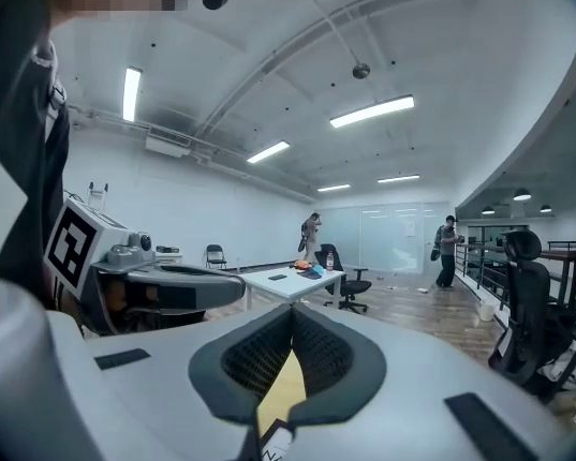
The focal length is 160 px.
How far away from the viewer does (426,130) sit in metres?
2.73

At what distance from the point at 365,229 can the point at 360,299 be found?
3609mm

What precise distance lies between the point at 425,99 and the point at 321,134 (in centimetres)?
248.0

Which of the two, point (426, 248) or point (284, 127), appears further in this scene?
point (426, 248)

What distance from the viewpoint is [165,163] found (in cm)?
327.9

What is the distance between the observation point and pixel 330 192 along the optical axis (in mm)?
6777

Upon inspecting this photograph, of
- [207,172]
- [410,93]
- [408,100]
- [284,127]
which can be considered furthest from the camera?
[207,172]

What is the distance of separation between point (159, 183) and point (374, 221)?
22.130ft

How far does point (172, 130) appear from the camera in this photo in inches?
100.03

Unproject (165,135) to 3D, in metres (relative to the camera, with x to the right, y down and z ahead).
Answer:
(-2.624, -1.982, 2.671)

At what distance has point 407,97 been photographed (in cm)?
134.7

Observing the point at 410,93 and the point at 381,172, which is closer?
the point at 410,93

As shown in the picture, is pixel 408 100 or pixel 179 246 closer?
pixel 408 100

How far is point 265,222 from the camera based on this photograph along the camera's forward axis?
18.315 feet

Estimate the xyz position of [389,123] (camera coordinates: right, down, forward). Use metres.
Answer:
(2.314, -2.427, 2.876)

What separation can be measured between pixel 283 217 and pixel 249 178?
6.923ft

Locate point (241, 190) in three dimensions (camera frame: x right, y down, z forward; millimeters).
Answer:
(-1454, -1255, 4903)

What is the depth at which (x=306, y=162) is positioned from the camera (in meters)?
5.37

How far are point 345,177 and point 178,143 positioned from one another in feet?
19.50

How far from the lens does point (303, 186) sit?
661.4 cm

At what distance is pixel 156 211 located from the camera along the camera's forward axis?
3.20 meters

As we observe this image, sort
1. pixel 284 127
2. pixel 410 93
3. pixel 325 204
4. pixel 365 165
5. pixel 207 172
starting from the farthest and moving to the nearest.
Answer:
1. pixel 325 204
2. pixel 365 165
3. pixel 207 172
4. pixel 284 127
5. pixel 410 93

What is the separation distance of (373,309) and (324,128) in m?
3.95
